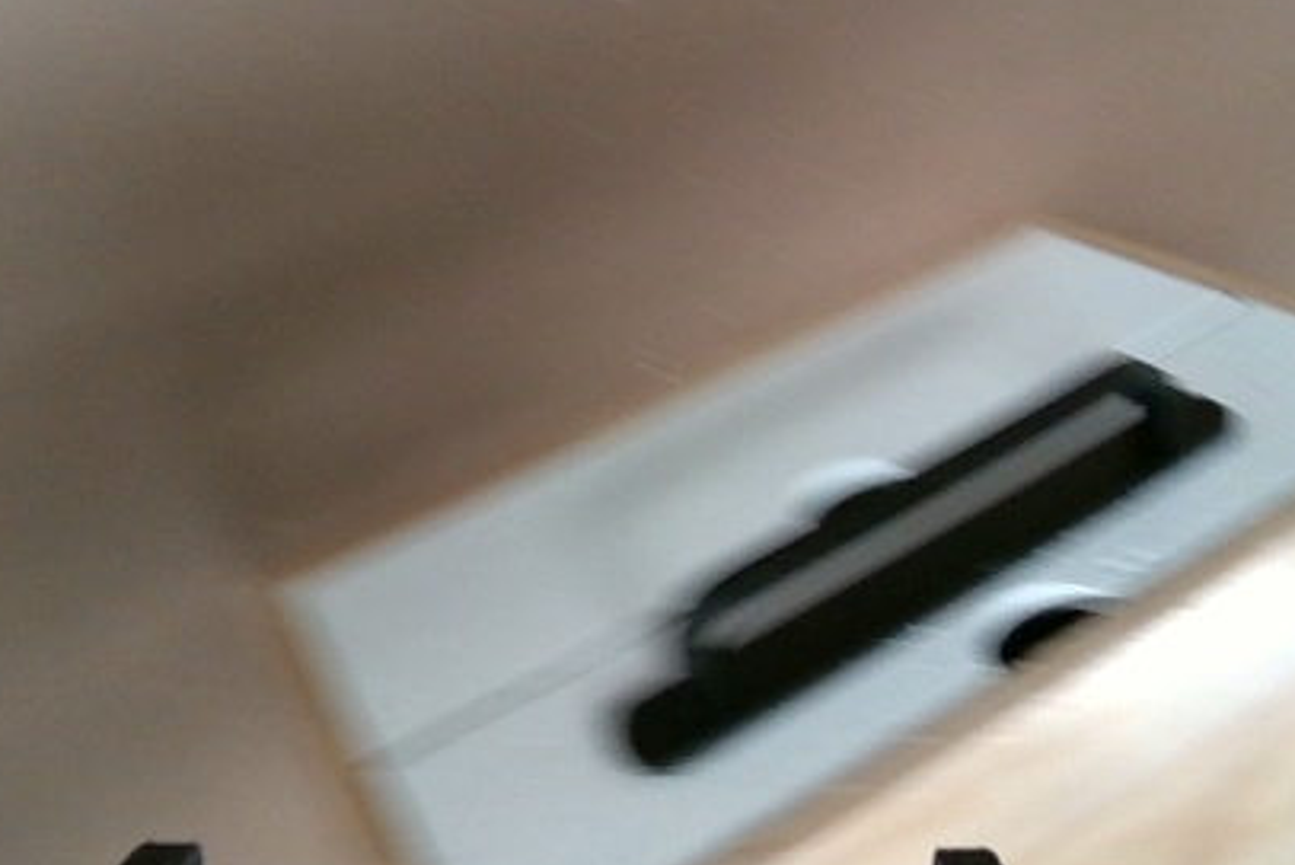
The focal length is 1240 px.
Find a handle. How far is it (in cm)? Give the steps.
Position in the image: (932, 553)
Edges: (623, 715), (1180, 383)
Span in the image = √((1180 − 623)² + (715 − 383)²) = 648 px
Real span ≈ 19.6 cm
Depth = focal length × real span / span in the image = 1240 × 19.6 / 648 = 37.5 cm
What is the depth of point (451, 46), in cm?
38.4
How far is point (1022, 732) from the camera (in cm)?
29.8
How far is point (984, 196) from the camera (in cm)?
51.0
